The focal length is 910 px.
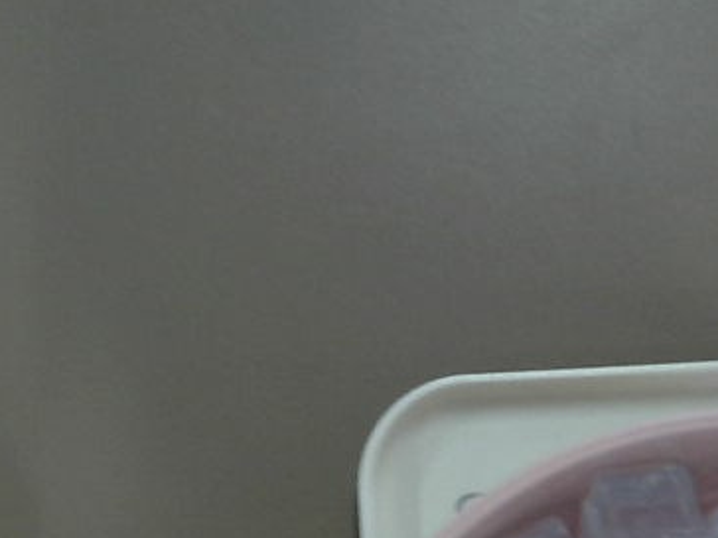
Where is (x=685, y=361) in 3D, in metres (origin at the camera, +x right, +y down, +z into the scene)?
(0.105, 0.030, 0.288)

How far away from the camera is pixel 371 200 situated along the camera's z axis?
0.31 m

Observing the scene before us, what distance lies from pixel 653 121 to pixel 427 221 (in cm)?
8.2

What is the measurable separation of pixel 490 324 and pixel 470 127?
6.7cm

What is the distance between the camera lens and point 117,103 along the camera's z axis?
31.9cm

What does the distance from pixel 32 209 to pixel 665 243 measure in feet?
0.69

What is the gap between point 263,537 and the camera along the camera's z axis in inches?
11.38

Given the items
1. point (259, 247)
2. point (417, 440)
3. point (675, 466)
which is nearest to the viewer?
point (675, 466)

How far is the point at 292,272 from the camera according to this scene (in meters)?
0.30

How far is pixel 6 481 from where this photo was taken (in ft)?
0.98

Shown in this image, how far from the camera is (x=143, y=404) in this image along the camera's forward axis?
0.985ft

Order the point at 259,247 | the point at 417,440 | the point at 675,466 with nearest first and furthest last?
the point at 675,466 → the point at 417,440 → the point at 259,247

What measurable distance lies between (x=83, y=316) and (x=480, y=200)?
0.14 m

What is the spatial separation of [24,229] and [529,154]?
171mm

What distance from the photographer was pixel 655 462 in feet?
0.75

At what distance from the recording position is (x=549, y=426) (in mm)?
285

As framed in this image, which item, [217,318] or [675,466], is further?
[217,318]

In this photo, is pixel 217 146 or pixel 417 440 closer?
pixel 417 440

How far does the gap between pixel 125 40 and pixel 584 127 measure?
0.16 m

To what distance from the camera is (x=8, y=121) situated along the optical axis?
12.63 inches

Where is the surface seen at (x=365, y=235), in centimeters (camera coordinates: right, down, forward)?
(0.2, -1.1, 30.4)

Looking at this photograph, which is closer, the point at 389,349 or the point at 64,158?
the point at 389,349

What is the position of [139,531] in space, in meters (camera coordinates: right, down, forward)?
(-0.071, 0.085, 0.293)
